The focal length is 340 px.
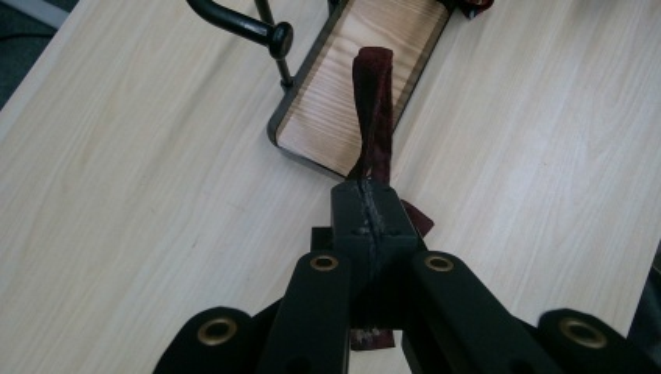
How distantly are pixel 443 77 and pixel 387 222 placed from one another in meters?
0.263

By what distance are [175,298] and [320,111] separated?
206 millimetres

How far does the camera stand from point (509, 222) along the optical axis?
282mm

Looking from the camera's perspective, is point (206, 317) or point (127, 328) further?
point (127, 328)

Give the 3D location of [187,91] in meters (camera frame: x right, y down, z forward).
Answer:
(-0.139, -0.094, 0.329)

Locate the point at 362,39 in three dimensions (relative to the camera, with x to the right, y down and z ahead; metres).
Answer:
(0.030, -0.138, 0.316)

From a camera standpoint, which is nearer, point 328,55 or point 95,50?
point 328,55

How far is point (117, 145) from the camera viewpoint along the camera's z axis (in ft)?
1.060

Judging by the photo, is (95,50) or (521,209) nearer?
(521,209)

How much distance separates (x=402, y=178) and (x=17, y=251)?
0.359 m

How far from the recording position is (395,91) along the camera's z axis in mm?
305

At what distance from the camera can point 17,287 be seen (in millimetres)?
304

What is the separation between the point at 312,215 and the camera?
29.5 cm

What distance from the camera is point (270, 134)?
11.16 inches

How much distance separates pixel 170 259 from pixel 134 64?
201 millimetres

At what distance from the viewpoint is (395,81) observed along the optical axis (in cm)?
30.6

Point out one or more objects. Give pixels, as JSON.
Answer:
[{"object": "strap", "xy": [371, 102]}]

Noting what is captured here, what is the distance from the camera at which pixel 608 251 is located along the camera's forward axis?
271 millimetres
